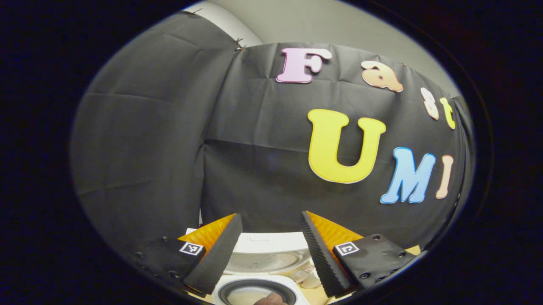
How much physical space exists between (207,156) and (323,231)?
757 millimetres

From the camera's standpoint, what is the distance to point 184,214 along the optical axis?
59.9 centimetres

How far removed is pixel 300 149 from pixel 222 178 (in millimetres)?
443

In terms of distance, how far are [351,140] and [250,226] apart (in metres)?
0.706

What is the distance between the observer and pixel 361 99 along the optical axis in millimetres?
487

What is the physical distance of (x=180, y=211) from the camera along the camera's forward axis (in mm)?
574

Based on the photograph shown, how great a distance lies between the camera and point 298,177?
1.915 feet

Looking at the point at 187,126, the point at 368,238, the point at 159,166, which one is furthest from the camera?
the point at 187,126

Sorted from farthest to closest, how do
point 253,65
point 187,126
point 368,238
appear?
point 253,65
point 187,126
point 368,238

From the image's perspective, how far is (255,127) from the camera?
2.146 ft

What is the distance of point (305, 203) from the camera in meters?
0.579

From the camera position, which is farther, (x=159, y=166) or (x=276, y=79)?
(x=276, y=79)

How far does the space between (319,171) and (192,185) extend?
0.676 metres

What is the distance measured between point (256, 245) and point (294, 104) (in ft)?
2.049

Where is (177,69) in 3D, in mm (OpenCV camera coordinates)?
(-485, -499, 422)

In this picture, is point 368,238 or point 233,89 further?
point 233,89

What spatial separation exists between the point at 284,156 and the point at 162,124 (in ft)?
1.968

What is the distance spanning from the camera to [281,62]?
64.0cm

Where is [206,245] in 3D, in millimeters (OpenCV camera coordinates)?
(-49, 76, 71)

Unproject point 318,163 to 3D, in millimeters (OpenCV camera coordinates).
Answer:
(197, 38, 546)

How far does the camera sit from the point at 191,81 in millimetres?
538

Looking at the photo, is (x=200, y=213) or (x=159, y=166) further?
(x=200, y=213)

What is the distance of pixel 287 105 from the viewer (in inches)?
23.99
